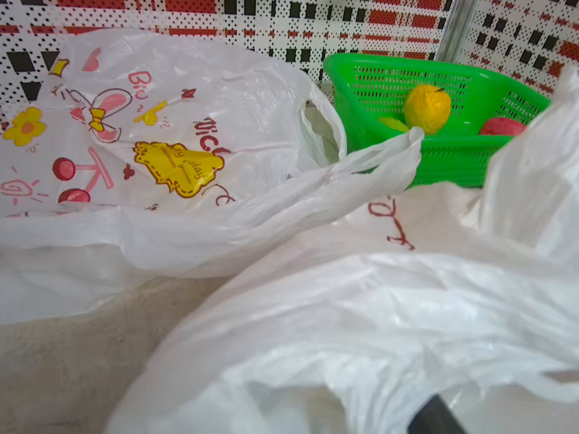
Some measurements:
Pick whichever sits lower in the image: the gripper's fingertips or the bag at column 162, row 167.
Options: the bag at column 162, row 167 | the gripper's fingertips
the gripper's fingertips
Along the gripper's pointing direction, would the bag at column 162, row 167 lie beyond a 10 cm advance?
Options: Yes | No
Yes
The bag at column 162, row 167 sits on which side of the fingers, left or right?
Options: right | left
left
